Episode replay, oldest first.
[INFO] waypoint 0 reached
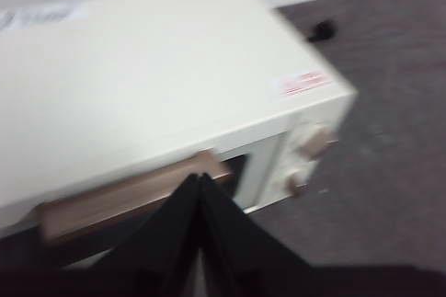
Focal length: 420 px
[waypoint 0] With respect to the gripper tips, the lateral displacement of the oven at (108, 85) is 7.6 centimetres to the left.
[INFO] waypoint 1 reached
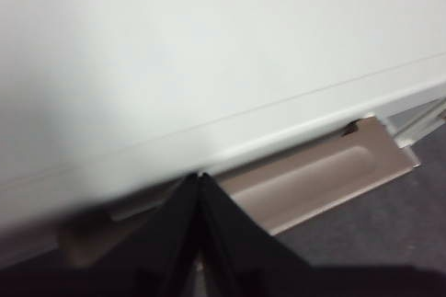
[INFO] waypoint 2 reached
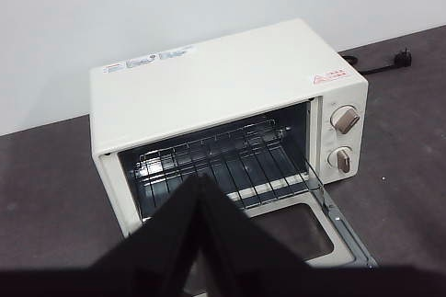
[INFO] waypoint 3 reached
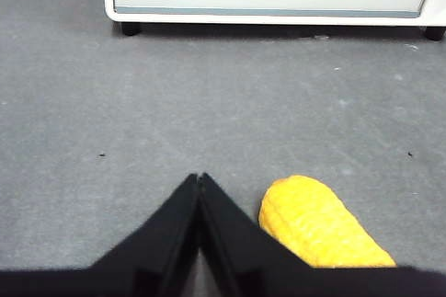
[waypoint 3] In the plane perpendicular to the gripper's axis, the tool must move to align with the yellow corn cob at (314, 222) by 5.5 centimetres to the right and 5.4 centimetres down.
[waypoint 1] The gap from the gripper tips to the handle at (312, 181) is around 5.1 centimetres.
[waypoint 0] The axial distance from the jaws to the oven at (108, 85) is 22.4 centimetres.
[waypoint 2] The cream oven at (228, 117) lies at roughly 51.7 centimetres from the camera.
